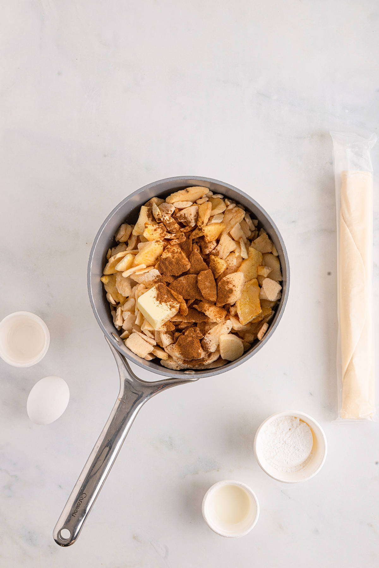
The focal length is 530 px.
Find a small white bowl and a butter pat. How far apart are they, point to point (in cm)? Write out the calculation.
Small white bowl: at (314, 455), depth ≈ 59.3 cm
Butter pat: at (158, 305), depth ≈ 51.6 cm
Difference across the image ≈ 24.3 cm
Depth difference = 59.3 − 51.6 = 7.7 cm
Total distance = √(difference across the image² + depth difference²) = √(24.3² + 7.7²) = 25.5 cm
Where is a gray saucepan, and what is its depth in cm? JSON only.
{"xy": [124, 355], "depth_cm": 52.6}
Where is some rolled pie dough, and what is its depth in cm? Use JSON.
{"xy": [356, 295], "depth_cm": 60.6}
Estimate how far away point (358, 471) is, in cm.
62.6
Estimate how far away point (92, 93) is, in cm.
63.9
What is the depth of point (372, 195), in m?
0.630
